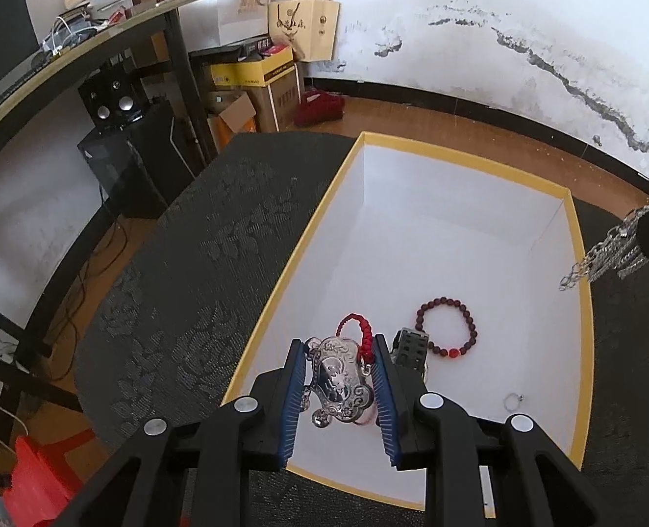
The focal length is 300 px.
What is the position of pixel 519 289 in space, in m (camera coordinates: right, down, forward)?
(0.226, 0.030, 0.296)

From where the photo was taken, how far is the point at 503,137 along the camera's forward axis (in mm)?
1246

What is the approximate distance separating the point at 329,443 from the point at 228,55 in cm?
115.3

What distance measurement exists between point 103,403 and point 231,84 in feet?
4.100

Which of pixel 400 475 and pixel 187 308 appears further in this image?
pixel 187 308

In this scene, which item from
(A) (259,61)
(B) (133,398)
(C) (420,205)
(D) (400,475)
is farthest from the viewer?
(A) (259,61)

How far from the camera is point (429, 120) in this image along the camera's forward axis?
1.327 m

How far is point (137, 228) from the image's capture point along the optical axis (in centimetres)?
104.0

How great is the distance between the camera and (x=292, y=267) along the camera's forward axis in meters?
0.219

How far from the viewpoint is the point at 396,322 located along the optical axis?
29.2cm

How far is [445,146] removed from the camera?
120.3 centimetres

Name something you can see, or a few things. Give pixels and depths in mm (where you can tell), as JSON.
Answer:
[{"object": "dark patterned tablecloth", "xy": [196, 267], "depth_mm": 354}, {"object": "red cord", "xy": [364, 328]}, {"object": "dark red bead bracelet", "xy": [448, 329]}, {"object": "chain", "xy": [603, 258]}, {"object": "small ring", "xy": [512, 401]}, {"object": "silver lock pendant", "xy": [339, 385], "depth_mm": 106}]

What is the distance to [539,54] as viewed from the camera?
87.5 centimetres

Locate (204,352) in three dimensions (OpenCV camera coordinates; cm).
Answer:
(-12.8, 9.3, 29.1)

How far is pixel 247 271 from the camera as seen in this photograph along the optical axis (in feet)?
1.130

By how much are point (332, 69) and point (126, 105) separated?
3.669 ft

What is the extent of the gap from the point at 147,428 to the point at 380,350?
0.276ft

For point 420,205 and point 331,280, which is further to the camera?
point 420,205
